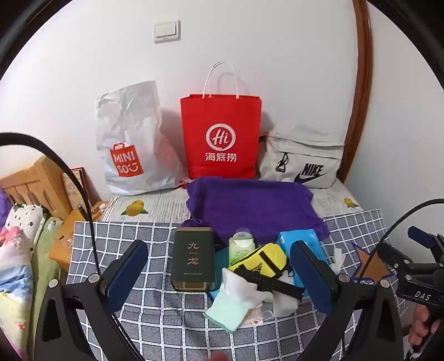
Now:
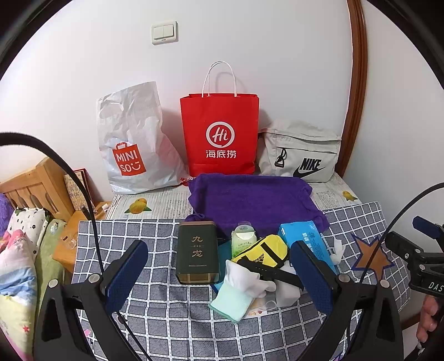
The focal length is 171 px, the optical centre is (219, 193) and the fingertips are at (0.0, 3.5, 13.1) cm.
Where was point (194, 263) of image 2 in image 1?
[189, 271]
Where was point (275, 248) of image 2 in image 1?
[273, 257]
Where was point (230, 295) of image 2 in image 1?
[226, 304]
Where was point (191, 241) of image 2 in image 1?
[187, 247]
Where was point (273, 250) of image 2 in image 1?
[272, 259]
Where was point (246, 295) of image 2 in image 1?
[242, 306]
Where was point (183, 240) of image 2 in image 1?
[179, 247]
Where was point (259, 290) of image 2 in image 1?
[256, 300]
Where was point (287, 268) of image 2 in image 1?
[285, 278]
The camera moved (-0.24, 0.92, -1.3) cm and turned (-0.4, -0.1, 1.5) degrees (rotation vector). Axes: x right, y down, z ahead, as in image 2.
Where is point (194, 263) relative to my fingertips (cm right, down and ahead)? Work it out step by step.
Same point in image 1: (189, 271)
Lens distortion: small
Corrected for the turn = (189, 271) rotated by (0.4, 0.1, -1.5) degrees = (191, 270)
Shift in y = 270 - 263 = 7 px, too small to triangulate
Estimated depth ~ 28.2 cm
Right of the camera ~ -4.4 cm
Down from the camera ~ 12.4 cm
Offset = (right, down, depth) - fingertips = (-4.4, 12.4, 28.2) - (0.0, 3.5, 13.1) = (-4.4, 8.9, 15.1) cm
Between the fingers? no
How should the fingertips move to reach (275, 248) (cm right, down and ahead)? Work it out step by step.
Same point in image 1: (273, 257)
Lens distortion: small
Corrected for the turn = (273, 257) rotated by (0.4, 0.1, -1.5) degrees = (275, 254)
Shift in y = 254 - 248 = 6 px, too small to triangulate
Estimated depth ~ 30.5 cm
Right of the camera ~ 10.8 cm
Down from the camera ~ 10.6 cm
Offset = (right, down, depth) - fingertips = (10.8, 10.6, 30.5) - (0.0, 3.5, 13.1) = (10.8, 7.1, 17.4) cm
Between the fingers? no
